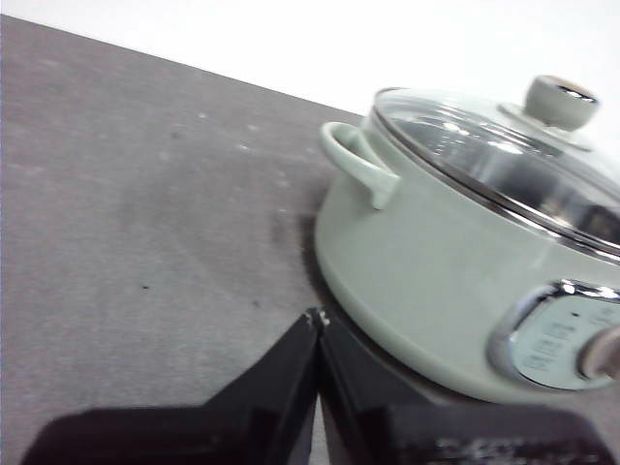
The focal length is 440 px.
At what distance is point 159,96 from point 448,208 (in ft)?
1.465

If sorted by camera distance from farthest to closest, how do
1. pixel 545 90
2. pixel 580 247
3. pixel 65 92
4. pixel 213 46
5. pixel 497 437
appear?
pixel 213 46
pixel 65 92
pixel 545 90
pixel 580 247
pixel 497 437

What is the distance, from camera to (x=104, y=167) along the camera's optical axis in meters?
0.389

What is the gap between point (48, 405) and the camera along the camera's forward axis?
8.28 inches

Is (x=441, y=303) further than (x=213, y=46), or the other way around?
(x=213, y=46)

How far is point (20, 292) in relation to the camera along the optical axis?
255 millimetres

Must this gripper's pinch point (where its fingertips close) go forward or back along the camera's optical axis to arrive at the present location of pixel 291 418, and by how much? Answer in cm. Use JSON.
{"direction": "back", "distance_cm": 4.7}

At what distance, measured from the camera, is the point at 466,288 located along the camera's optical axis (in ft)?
0.807

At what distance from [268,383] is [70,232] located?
27.6 centimetres

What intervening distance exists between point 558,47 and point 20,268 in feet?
2.925

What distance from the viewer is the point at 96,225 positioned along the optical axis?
1.060 feet

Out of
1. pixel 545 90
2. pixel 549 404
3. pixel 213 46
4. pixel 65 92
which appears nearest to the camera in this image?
pixel 545 90

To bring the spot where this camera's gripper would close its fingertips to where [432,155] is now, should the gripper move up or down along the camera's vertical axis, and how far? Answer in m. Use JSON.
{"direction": "up", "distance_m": 0.071}

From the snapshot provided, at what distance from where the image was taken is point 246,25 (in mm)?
689

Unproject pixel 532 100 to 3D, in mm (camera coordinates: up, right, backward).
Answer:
(89, 144, -296)

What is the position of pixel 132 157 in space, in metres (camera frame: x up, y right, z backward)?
(0.071, -0.174, -0.417)

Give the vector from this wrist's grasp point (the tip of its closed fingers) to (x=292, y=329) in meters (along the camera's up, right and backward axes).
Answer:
(0.002, -0.006, 0.018)

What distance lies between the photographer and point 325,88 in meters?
0.776

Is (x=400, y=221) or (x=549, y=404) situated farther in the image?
(x=549, y=404)

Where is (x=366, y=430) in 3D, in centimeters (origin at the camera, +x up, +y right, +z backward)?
(-3.0, 0.8, -6.7)

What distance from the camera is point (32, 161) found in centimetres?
36.0

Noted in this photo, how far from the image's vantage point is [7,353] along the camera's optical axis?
0.733 ft

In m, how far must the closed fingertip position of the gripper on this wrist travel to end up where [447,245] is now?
0.136

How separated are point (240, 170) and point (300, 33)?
0.358 meters

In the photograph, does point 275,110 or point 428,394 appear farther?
point 275,110

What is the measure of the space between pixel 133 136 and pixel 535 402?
42.4 centimetres

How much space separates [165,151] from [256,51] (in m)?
0.344
